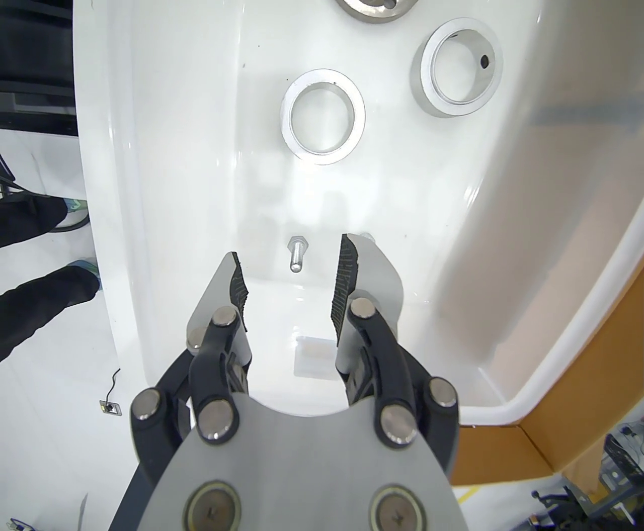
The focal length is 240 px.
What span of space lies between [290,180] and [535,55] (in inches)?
6.68

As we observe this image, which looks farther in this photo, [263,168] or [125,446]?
[125,446]

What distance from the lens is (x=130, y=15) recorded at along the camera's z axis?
0.404 ft

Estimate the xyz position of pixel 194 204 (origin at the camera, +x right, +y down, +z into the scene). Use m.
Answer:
(-0.081, -0.036, 0.170)

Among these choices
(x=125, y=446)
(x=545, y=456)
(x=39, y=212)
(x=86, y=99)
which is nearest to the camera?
(x=86, y=99)

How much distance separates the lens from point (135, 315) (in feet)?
0.70

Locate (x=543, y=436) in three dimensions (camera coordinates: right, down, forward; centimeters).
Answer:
(28.6, 21.9, 26.5)

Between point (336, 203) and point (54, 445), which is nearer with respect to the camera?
point (336, 203)

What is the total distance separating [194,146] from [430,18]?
0.16 m

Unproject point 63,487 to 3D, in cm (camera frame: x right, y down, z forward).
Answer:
(-218.3, 204.6, 188.1)

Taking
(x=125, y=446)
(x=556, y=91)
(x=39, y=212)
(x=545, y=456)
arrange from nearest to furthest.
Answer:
1. (x=556, y=91)
2. (x=545, y=456)
3. (x=39, y=212)
4. (x=125, y=446)

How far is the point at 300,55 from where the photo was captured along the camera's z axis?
13.5 cm

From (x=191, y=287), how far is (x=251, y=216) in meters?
0.08

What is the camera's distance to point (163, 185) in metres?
0.17

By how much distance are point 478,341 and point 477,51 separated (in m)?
0.18

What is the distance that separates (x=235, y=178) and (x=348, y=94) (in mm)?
88

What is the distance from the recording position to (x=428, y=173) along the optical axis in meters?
0.16

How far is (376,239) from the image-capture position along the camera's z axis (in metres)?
0.18

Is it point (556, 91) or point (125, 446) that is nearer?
point (556, 91)

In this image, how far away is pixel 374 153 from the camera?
0.16m

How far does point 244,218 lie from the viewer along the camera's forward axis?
175mm

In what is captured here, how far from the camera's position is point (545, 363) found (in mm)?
114
